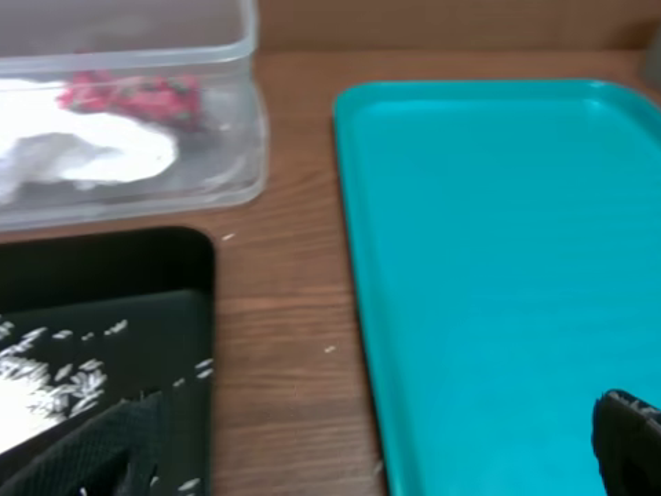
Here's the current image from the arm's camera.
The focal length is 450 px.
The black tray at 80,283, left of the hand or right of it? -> left
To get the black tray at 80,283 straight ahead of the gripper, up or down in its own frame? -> down
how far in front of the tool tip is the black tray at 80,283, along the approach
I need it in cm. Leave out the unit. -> 13.5
